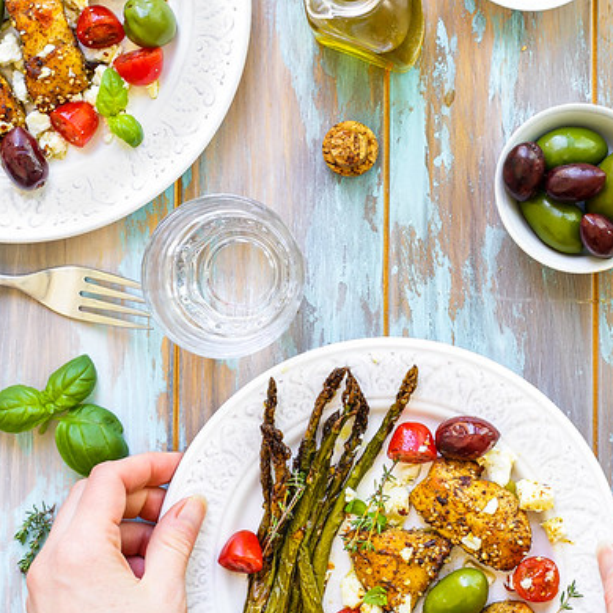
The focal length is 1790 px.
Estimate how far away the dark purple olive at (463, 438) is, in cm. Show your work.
Edges: (434, 436), (499, 436)
Real size ≈ 3.4 cm
Size in the image = 499 − 434 = 65 px
Distance = focal length × real size ÷ size in the image = 1790 × 3.4 ÷ 65 = 93.6 cm
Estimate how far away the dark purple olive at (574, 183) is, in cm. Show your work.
Edges: (544, 183), (605, 183)
Real size ≈ 3.2 cm
Size in the image = 605 − 544 = 61 px
Distance = focal length × real size ÷ size in the image = 1790 × 3.2 ÷ 61 = 93.9 cm
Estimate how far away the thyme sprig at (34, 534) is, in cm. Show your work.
Edges: (54, 505), (18, 567)
Real size ≈ 4.0 cm
Size in the image = √((54 − 18)² + (567 − 505)²) = 72 px
Distance = focal length × real size ÷ size in the image = 1790 × 4.0 ÷ 72 = 99.4 cm
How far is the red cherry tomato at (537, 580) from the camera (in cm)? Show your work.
Edges: (509, 580), (559, 580)
Real size ≈ 2.7 cm
Size in the image = 559 − 509 = 50 px
Distance = focal length × real size ÷ size in the image = 1790 × 2.7 ÷ 50 = 96.7 cm
